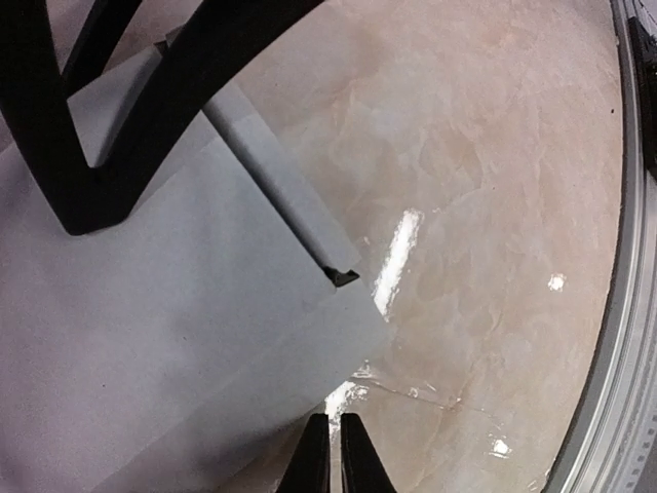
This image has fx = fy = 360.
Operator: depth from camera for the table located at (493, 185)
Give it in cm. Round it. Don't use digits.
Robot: Fourteen centimetres.
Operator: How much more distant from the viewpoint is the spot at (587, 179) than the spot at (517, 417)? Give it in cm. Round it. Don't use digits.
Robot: Three centimetres.
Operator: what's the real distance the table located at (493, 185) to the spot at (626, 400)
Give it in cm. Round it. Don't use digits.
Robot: Eighteen centimetres.
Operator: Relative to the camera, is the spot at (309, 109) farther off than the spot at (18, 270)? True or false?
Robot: True.
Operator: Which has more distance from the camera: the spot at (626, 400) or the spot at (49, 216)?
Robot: The spot at (626, 400).
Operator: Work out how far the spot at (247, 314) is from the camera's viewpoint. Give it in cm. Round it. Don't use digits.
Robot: Eight centimetres.
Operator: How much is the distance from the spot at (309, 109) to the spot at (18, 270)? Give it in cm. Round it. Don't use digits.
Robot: Ten centimetres.
